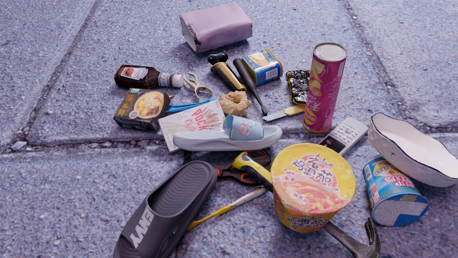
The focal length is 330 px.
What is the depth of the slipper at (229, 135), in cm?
74.2
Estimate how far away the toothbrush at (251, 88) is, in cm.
89.6
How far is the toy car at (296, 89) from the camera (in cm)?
88.1
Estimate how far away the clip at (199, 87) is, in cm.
92.6
